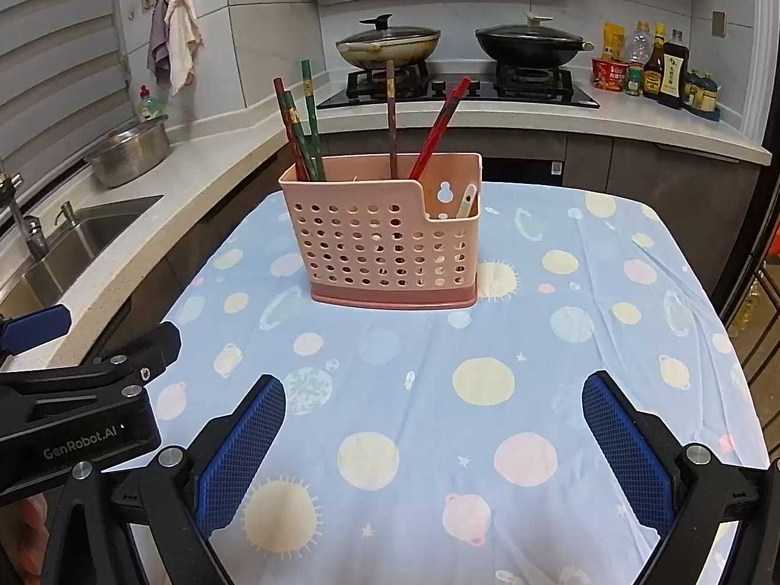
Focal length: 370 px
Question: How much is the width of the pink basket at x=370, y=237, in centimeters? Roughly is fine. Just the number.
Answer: 18

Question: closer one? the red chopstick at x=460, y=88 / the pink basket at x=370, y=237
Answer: red chopstick

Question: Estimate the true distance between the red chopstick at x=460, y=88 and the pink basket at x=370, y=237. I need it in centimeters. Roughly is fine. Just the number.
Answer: 16

